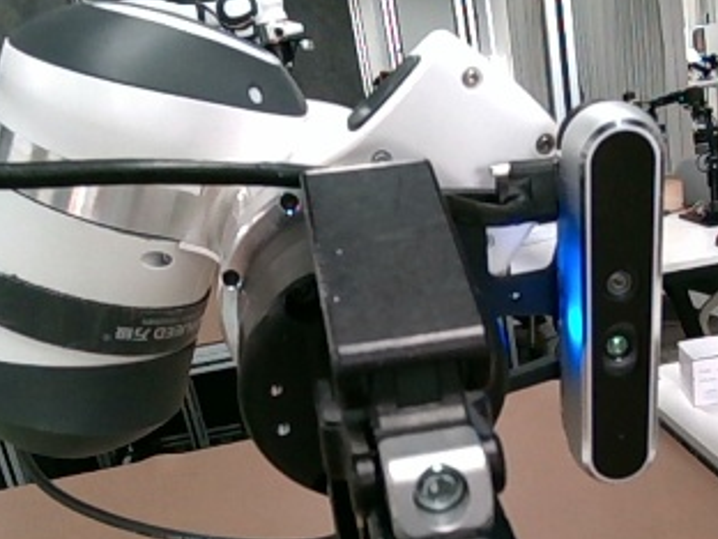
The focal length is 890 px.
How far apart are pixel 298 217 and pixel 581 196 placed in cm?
8.6

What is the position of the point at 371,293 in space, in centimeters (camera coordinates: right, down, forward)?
(0.3, 0.6, 20.6)

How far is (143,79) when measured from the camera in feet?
0.969

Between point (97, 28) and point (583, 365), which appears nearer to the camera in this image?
point (583, 365)

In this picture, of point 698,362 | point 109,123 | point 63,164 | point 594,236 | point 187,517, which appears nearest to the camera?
point 594,236

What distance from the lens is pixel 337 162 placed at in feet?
0.930

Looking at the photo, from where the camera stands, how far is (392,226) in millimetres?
223

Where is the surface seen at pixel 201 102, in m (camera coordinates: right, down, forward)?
(-0.049, -0.052, 0.298)

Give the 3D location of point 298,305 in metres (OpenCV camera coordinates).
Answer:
(-0.017, 0.011, 0.264)

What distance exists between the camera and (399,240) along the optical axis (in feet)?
0.716

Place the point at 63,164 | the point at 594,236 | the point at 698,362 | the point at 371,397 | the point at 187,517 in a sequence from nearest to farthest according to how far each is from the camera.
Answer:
the point at 371,397
the point at 594,236
the point at 63,164
the point at 187,517
the point at 698,362

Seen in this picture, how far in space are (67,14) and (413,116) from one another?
0.393 ft

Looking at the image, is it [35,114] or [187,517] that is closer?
[35,114]

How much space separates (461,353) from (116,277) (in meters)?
0.166

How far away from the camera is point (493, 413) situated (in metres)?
0.249

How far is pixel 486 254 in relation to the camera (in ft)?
0.898

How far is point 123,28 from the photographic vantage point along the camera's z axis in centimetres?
30.3

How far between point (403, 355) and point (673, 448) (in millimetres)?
985

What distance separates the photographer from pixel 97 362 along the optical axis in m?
0.334

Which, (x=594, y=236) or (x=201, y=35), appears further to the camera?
(x=201, y=35)

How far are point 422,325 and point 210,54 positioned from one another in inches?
5.97

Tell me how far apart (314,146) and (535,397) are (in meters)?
1.087

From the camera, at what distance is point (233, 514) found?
111.1cm
